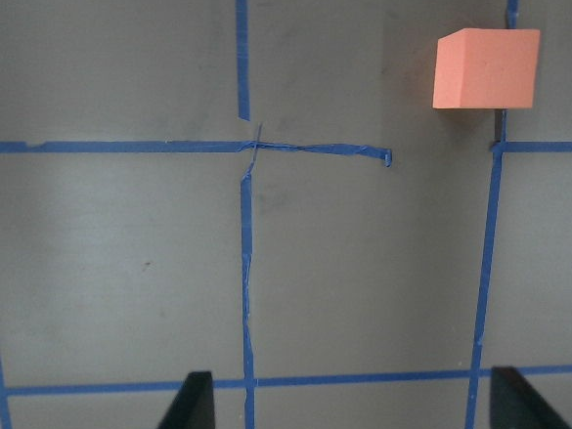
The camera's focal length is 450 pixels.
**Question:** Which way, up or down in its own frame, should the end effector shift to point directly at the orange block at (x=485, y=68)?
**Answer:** Move the gripper up.

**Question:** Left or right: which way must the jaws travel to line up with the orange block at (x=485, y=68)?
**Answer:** Right, judging by the image.

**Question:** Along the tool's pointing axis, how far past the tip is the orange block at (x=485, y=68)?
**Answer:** 20.8 cm more.

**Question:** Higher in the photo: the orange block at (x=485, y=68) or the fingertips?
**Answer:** In the photo, the orange block at (x=485, y=68) appears higher than the fingertips.

